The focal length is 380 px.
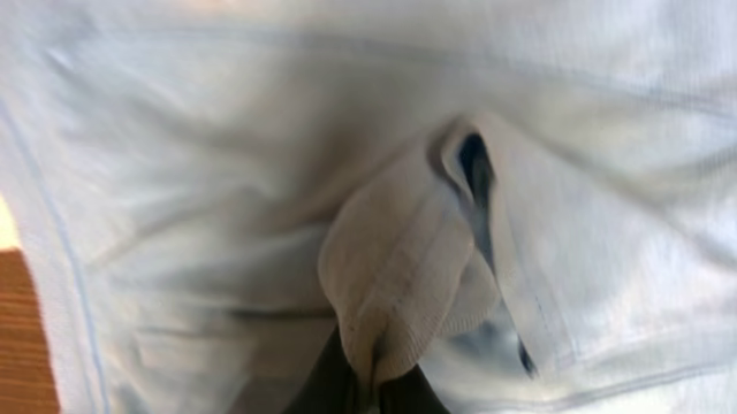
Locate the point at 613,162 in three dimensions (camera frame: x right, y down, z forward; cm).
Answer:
(7.4, -1.4, 11.3)

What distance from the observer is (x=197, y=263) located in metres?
0.133

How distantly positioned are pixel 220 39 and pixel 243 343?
0.108m

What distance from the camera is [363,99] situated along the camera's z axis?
122 mm

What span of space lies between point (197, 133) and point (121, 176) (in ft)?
0.100

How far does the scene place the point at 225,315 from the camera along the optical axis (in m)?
0.138

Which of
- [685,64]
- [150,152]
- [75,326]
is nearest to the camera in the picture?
[685,64]

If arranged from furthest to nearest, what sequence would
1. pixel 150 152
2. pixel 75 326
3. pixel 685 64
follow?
pixel 75 326, pixel 150 152, pixel 685 64

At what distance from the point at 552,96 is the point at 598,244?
49 mm

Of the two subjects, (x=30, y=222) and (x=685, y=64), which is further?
(x=30, y=222)

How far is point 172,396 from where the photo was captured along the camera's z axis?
0.150m

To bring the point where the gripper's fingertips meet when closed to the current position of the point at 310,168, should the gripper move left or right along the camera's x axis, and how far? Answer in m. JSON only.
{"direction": "left", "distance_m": 0.019}

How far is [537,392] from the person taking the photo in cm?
13.3

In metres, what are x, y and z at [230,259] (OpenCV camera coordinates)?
(-0.049, 0.018, 0.132)

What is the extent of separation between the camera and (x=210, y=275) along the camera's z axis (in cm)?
13.4

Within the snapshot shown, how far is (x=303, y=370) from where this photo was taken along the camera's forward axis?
0.474ft

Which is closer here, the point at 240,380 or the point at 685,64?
the point at 685,64

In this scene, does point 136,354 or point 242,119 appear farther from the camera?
point 136,354

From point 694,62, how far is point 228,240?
153 mm

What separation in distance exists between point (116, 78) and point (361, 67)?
0.265 ft

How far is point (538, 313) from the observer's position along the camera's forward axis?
0.401 ft

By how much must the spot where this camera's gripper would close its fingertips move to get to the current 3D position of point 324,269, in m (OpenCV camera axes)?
(-0.015, -0.013, 0.032)

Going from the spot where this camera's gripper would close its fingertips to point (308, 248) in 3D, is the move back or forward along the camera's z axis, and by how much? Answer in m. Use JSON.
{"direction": "forward", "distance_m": 0.034}

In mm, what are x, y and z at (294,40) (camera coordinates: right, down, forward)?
(-24, -53, 118)

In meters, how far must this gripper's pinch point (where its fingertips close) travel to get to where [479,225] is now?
0.051

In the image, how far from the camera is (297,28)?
0.119 m

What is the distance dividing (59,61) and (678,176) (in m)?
0.199
